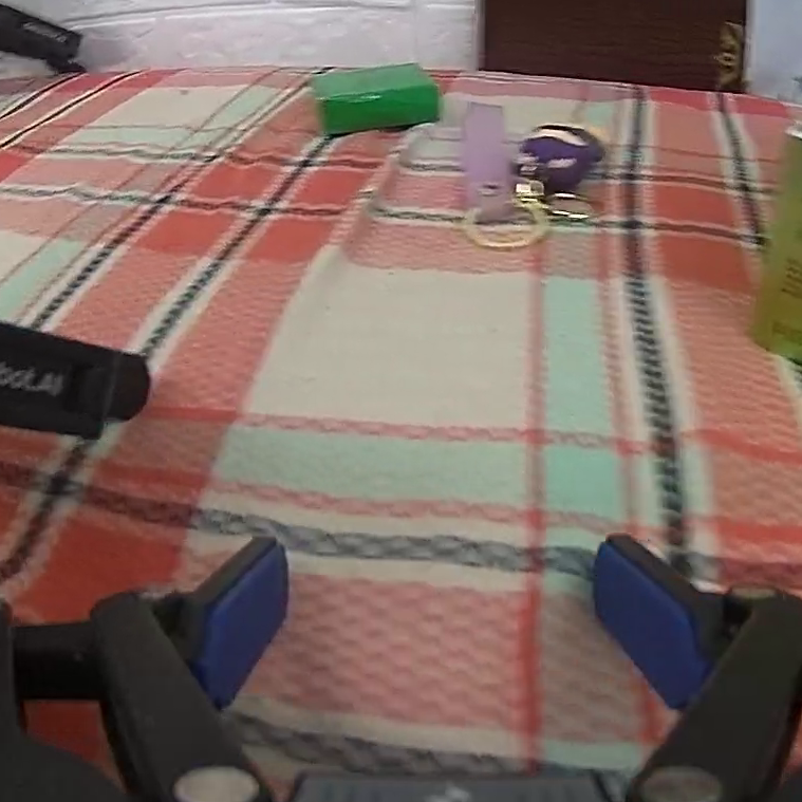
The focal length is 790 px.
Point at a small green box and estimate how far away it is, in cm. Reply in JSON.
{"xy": [389, 95], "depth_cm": 36.1}
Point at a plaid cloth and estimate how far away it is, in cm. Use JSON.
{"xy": [436, 414], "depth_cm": 19.9}
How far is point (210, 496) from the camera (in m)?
0.18
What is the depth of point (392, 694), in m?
0.14
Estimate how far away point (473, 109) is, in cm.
35.7
